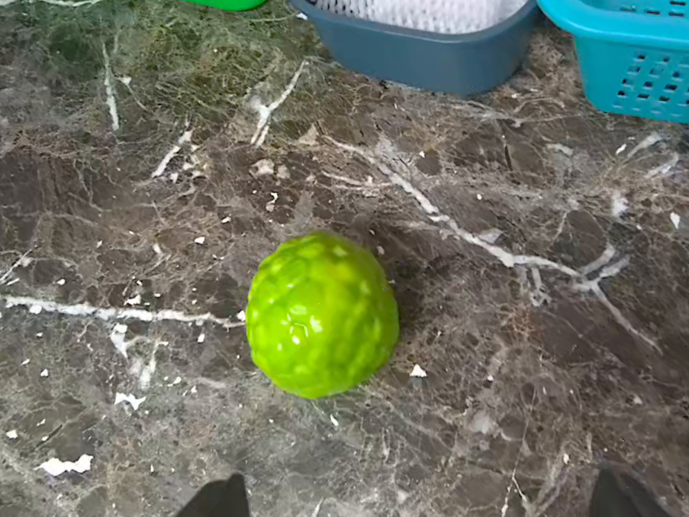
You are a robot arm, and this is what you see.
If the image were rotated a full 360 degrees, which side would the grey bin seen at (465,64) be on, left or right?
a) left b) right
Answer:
b)
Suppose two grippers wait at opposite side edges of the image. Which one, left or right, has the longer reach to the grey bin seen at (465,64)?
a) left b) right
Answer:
a)
